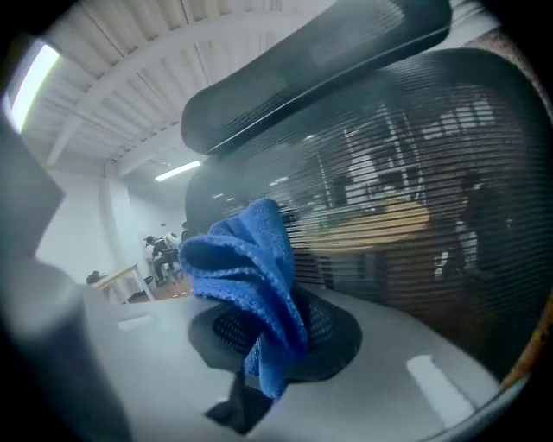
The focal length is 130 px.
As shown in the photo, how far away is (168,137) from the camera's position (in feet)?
6.025

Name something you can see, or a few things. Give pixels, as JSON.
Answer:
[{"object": "crumpled blue cloth", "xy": [251, 277]}, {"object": "headrest", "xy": [320, 69]}]

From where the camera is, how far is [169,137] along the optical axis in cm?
185.2
